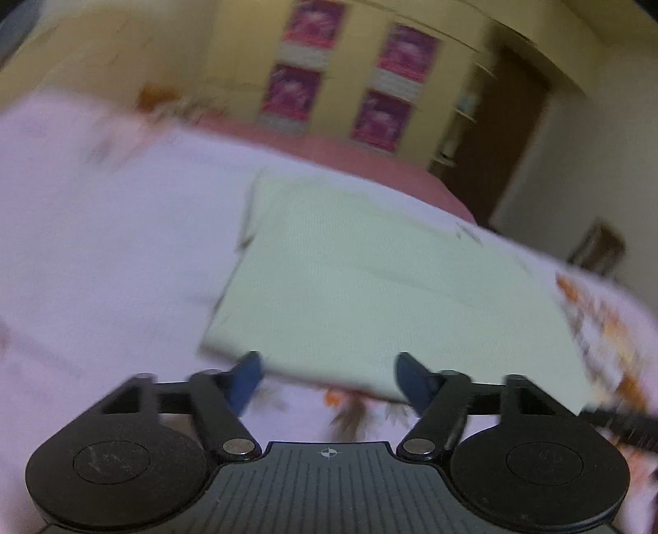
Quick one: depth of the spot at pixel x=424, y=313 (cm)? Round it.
22 cm.
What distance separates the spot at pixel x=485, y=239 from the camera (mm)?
417 mm.
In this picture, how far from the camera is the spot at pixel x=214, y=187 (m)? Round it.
0.26 m.
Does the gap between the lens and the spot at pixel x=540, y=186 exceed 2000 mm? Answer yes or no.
Yes.
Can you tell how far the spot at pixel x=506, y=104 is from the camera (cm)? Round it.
236 cm.
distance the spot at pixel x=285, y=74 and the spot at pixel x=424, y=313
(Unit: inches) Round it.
94 in.
